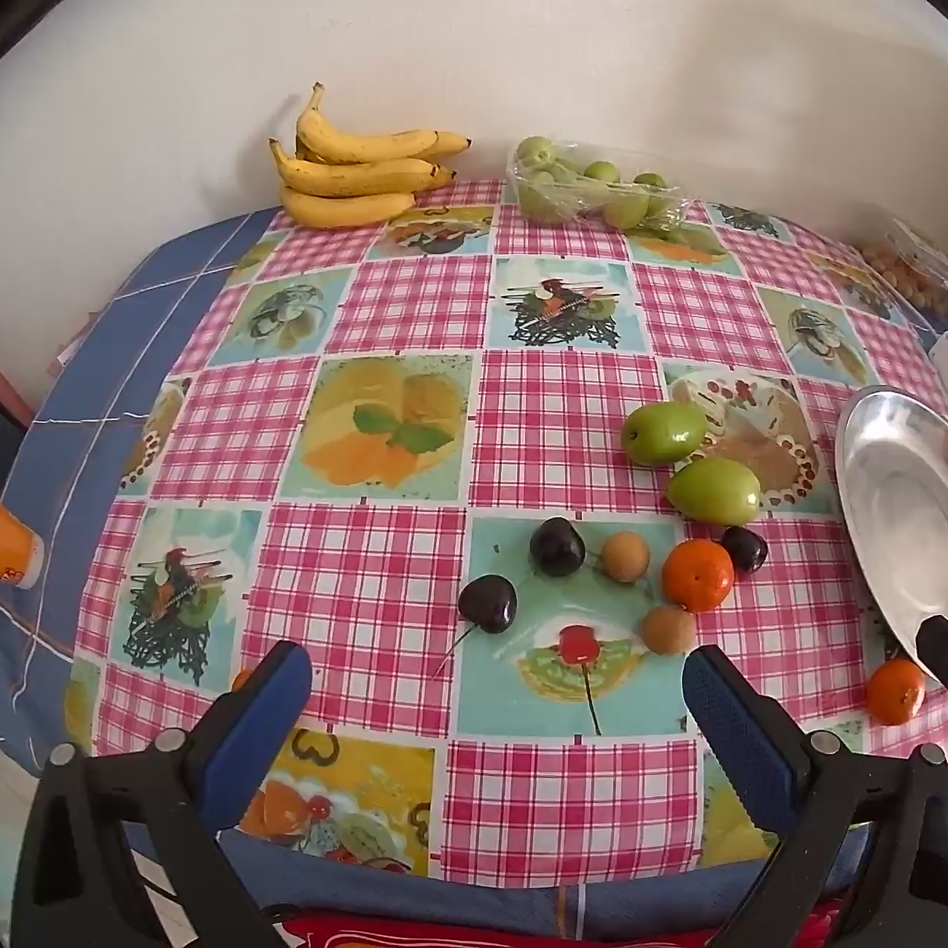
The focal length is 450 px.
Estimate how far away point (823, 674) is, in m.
0.194
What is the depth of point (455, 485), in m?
0.256
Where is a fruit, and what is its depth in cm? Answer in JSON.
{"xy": [710, 488], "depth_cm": 21.4}
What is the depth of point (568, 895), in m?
0.151
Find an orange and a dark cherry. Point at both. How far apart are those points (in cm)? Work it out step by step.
Orange: pixel (698, 574), depth ≈ 19.8 cm
Dark cherry: pixel (556, 545), depth ≈ 21.4 cm
Offset across the image ≈ 6.9 cm
Depth offset = 21.4 − 19.8 = 1.6 cm
Distance = √(offset across the image² + depth offset²) = √(6.9² + 1.6²) = 7.1 cm
